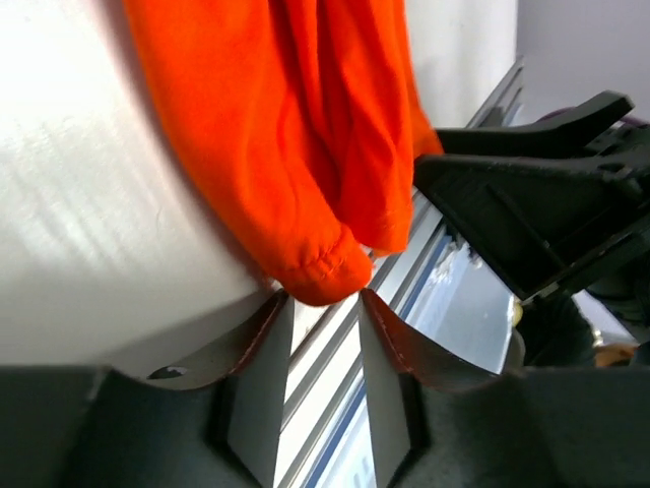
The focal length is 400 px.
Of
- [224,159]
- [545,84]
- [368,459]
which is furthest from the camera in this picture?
[545,84]

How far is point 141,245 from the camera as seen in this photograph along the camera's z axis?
9.8cm

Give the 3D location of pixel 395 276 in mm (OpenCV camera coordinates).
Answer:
(42, 16, 249)

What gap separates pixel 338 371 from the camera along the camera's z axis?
0.644 feet

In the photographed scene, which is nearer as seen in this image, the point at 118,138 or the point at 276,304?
the point at 118,138

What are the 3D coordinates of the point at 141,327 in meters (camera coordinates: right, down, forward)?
(-0.047, 0.020, 0.100)

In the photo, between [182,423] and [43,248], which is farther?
[43,248]

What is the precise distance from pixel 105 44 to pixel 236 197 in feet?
0.145

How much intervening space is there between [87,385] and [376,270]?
0.198 metres

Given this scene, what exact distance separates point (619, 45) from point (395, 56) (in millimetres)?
576

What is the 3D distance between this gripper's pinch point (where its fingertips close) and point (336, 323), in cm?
4.4

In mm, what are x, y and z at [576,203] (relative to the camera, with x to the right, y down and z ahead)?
(108, -20, 172)

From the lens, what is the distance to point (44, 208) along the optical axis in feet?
0.257

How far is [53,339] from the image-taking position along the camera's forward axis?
83 mm

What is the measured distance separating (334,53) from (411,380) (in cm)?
10.3

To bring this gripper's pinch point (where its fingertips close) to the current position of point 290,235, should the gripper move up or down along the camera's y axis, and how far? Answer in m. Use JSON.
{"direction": "up", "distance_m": 0.022}

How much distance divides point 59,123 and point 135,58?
0.077 feet

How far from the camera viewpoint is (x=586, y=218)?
173 mm

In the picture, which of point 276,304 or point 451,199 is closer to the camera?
point 276,304

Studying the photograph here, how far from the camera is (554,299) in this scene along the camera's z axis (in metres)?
0.187

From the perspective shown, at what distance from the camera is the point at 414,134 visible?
7.63 inches

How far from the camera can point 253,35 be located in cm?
10.6

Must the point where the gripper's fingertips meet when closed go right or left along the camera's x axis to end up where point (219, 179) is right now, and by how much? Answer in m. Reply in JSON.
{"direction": "left", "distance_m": 0.026}

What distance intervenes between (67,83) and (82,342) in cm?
5.5

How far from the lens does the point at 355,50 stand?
4.87 inches

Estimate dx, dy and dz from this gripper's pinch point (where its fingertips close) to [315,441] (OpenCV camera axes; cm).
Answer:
(-0.4, 7.1, 3.4)

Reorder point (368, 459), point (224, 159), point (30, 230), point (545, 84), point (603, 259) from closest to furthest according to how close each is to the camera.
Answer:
point (30, 230)
point (224, 159)
point (603, 259)
point (368, 459)
point (545, 84)
